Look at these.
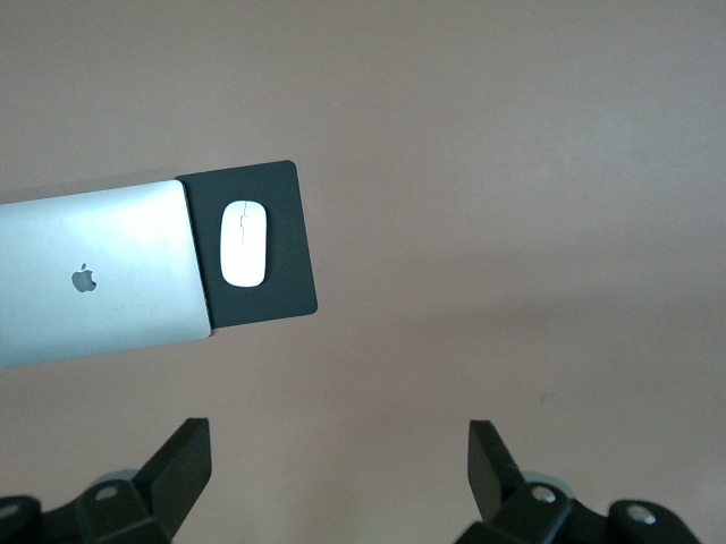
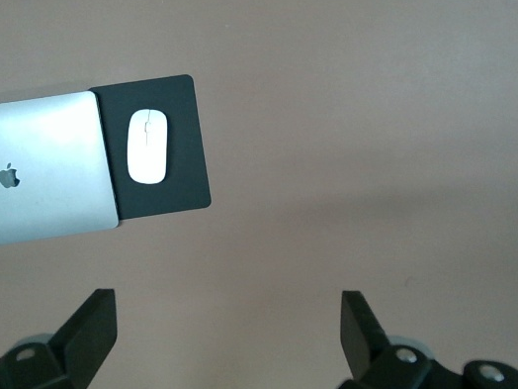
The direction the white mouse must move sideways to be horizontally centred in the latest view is right.
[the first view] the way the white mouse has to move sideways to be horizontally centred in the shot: right.
